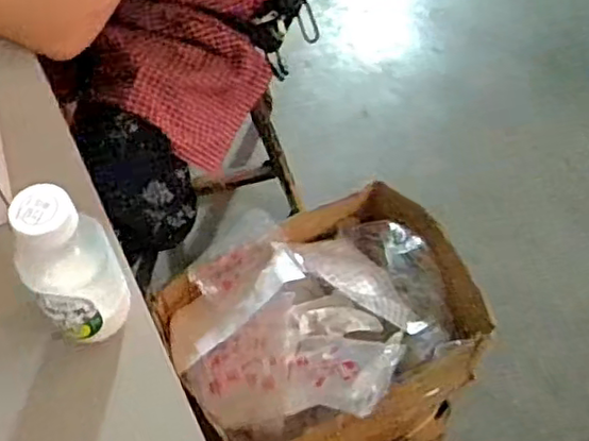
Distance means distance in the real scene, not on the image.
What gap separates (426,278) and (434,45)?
1271 millimetres

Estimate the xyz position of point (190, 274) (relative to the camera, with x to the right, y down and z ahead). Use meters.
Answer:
(-0.152, 0.080, 0.979)

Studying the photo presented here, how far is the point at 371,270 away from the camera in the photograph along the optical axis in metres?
1.029

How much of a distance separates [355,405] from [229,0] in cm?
57.7

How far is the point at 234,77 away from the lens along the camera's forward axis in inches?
40.00

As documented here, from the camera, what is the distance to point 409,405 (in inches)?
45.02

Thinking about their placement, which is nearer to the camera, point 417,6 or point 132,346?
point 132,346

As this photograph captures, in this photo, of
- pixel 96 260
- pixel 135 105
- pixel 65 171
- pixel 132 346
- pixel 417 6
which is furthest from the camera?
pixel 417 6

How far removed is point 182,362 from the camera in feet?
3.223

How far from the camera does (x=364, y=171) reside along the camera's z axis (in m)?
1.819

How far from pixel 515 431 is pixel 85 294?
919mm

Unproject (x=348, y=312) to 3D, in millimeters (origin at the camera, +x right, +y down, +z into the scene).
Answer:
(78, 135, 989)

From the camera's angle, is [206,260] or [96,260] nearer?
[96,260]

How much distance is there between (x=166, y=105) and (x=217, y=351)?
1.193 ft

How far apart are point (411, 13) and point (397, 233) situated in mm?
1310

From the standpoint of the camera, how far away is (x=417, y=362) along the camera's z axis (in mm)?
984

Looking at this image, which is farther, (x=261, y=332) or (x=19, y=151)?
(x=261, y=332)

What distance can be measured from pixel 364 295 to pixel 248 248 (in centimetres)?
18.6

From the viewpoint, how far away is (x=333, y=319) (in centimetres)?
98.5

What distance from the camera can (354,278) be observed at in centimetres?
102.1

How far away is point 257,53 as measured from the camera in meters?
1.006

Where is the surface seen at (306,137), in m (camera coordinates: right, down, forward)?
(0.032, -0.224, 1.848)

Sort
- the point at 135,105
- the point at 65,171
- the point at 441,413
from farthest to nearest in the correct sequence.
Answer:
the point at 441,413, the point at 135,105, the point at 65,171
